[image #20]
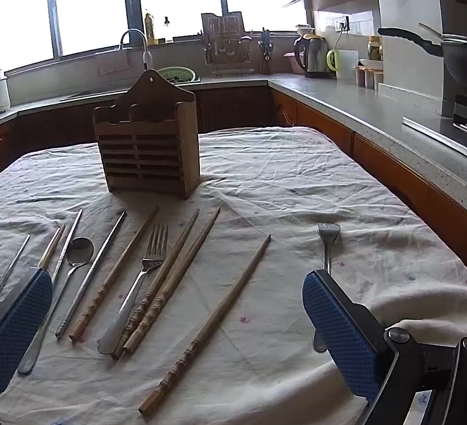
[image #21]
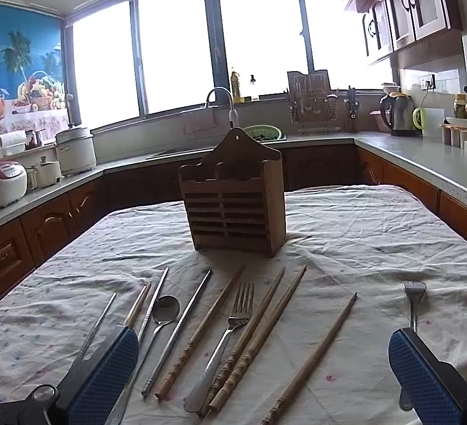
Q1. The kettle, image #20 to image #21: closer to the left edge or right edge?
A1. Right edge.

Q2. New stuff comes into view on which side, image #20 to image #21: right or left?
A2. Left.

